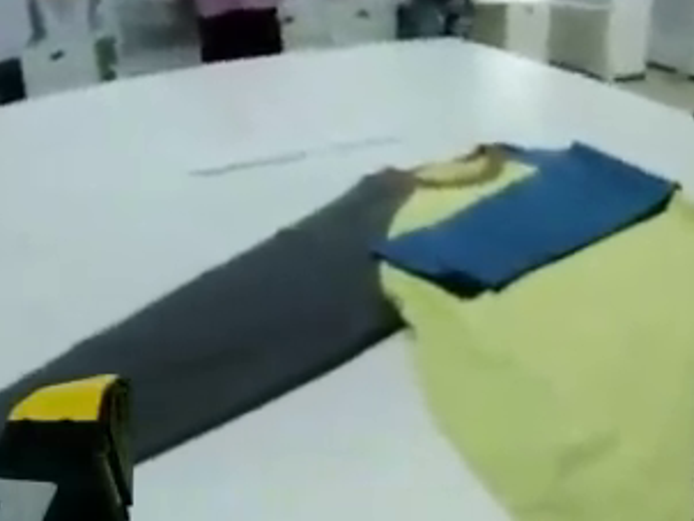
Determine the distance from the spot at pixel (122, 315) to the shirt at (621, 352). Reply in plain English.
Estimated: 315 millimetres.
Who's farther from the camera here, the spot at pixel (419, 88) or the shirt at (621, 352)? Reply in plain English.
The more distant is the spot at pixel (419, 88).
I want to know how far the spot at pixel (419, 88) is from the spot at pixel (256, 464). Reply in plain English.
It's about 667 millimetres.
